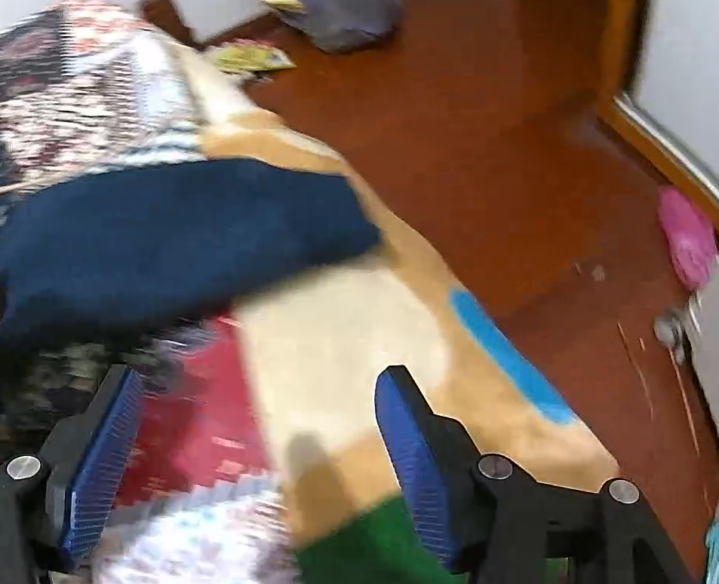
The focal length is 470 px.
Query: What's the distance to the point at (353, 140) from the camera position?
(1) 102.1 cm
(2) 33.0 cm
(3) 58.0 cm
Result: 1
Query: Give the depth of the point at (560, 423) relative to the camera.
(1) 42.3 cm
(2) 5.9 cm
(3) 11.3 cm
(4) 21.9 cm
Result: 4
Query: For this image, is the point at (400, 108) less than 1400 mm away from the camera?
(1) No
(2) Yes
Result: 2
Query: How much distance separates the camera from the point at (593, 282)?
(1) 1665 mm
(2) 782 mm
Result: 2
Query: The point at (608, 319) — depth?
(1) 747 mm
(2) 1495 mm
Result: 1
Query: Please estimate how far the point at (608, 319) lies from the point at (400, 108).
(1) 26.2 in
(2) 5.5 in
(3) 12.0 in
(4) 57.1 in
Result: 1
